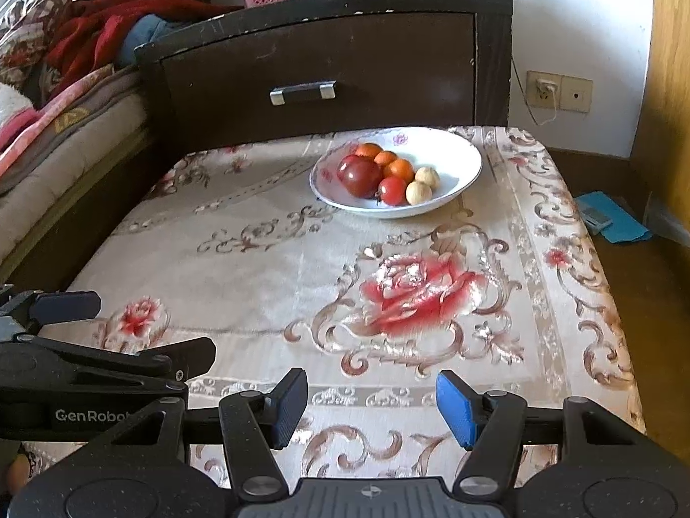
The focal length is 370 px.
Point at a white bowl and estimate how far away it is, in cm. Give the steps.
Location: (464, 152)
Opposite edges: (309, 183), (482, 163)
Size in pixels = √((482 - 309)² + (183 - 163)²) = 174 px
Actual size ≈ 18.2 cm
Depth = focal length · actual size / size in pixels = 370 · 18.2 / 174 = 38.7 cm
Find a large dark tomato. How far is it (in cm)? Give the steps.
Location: (360, 177)
Opposite edges: (344, 169), (378, 185)
Size in pixels = √((378 - 344)² + (185 - 169)²) = 38 px
Actual size ≈ 3.8 cm
Depth = focal length · actual size / size in pixels = 370 · 3.8 / 38 = 37.0 cm
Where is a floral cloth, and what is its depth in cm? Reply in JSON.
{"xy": [282, 265], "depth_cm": 34.2}
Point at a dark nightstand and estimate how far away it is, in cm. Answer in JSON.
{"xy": [320, 60], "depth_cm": 41.9}
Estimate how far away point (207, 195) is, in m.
0.45
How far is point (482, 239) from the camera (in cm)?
32.5
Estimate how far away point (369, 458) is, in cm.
20.5
